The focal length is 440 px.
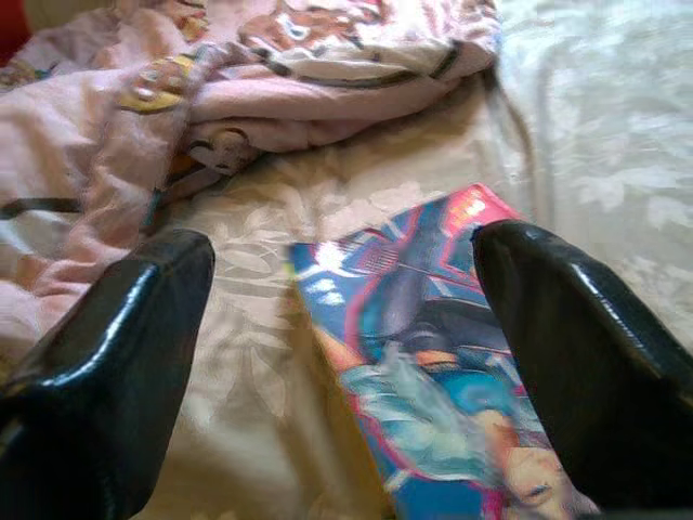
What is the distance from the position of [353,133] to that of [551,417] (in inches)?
13.39

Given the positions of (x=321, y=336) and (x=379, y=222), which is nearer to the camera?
(x=321, y=336)

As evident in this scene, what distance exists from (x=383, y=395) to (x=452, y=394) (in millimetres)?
32

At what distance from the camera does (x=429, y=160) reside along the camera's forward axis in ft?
1.144

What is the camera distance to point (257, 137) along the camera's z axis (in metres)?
0.358

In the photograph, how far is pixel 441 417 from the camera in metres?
0.195

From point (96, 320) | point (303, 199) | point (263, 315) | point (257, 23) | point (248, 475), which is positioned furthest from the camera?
point (257, 23)

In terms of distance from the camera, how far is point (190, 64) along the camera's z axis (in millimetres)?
354

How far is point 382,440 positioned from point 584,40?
1.581ft

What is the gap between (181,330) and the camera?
8.0 cm

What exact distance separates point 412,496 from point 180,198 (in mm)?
286

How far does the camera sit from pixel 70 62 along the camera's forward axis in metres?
0.688

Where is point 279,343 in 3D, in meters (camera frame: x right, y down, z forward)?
(-0.035, 0.050, 0.243)

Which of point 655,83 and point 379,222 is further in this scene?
point 655,83

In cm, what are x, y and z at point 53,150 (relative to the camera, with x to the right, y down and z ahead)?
(-20.2, -7.4, 30.4)

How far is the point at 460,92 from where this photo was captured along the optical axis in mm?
412

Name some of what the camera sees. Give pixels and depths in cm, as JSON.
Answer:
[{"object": "book", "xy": [434, 358], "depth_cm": 21.5}]

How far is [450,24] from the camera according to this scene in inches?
20.20
